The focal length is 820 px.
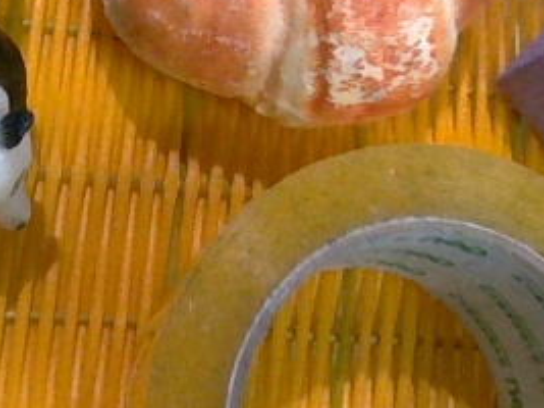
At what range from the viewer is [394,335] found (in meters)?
0.204

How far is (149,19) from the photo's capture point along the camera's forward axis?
0.558ft

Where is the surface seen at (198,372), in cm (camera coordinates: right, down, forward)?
(-1.3, 2.9, 13.9)

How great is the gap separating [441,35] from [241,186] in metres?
0.058

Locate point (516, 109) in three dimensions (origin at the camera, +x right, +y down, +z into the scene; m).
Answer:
(0.064, -0.024, 0.222)

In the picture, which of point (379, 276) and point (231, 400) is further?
point (379, 276)

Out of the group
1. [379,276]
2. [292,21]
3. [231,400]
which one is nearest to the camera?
[231,400]

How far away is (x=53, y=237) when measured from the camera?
0.188 meters

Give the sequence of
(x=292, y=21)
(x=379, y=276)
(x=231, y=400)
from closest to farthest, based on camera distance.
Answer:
(x=231, y=400)
(x=292, y=21)
(x=379, y=276)

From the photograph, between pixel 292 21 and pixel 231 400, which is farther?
pixel 292 21

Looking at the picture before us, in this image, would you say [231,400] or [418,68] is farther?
[418,68]

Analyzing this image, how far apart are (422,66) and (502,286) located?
0.049 metres

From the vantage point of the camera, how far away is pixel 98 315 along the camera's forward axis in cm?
18.5

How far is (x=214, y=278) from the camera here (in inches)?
5.64

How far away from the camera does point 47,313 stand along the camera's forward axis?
182mm

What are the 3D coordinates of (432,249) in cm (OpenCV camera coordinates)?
(3.3, 1.0, 17.2)

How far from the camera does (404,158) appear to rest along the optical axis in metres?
0.158

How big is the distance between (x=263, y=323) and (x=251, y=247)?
0.014 metres

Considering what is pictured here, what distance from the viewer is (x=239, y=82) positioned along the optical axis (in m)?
0.177

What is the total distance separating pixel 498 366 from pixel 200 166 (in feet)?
0.285

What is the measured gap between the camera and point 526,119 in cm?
22.0

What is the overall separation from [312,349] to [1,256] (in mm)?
77

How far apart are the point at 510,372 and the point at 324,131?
74mm
